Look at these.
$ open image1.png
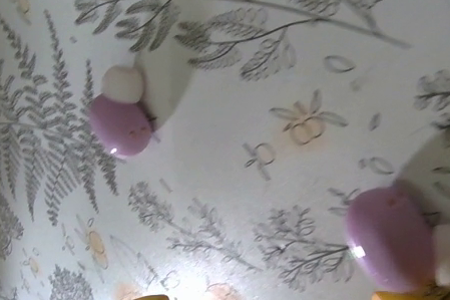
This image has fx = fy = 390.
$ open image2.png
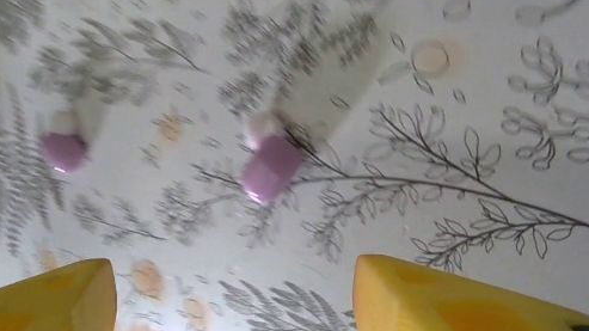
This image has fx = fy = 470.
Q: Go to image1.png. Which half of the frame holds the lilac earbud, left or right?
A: Left.
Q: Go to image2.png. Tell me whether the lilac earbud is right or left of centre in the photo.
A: Left.
